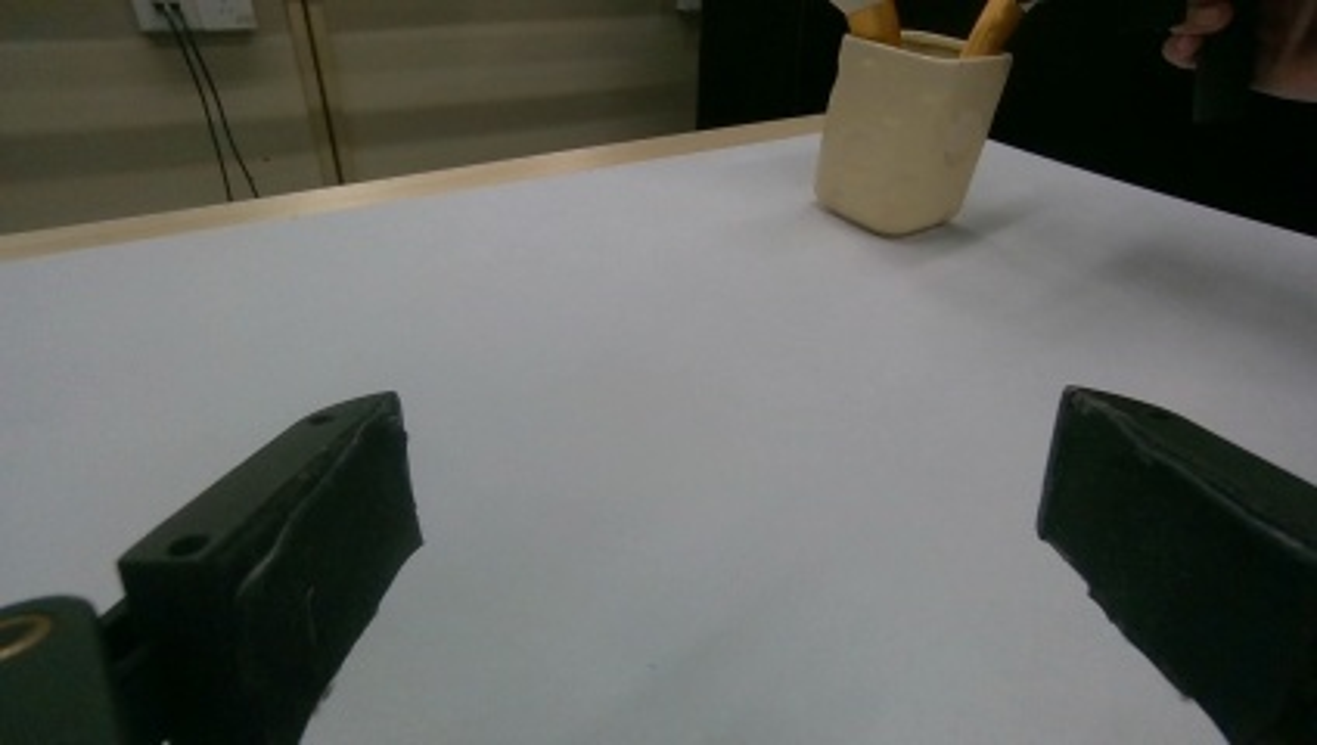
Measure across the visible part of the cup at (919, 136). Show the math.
True size ≈ 10.0 cm
Endpoints: (830, 106), (980, 158)
Size in the image = √((980 − 830)² + (158 − 106)²) = 159 px
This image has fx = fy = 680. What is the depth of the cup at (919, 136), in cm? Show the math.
Distance = focal length × true size ÷ size in the image = 680 × 10.0 ÷ 159 = 42.8 cm
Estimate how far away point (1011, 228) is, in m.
0.464
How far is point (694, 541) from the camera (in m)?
0.220
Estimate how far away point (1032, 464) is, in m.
0.265
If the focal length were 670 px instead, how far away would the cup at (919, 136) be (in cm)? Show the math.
Distance = focal length × true size ÷ size in the image = 670 × 10.0 ÷ 159 = 42.1 cm
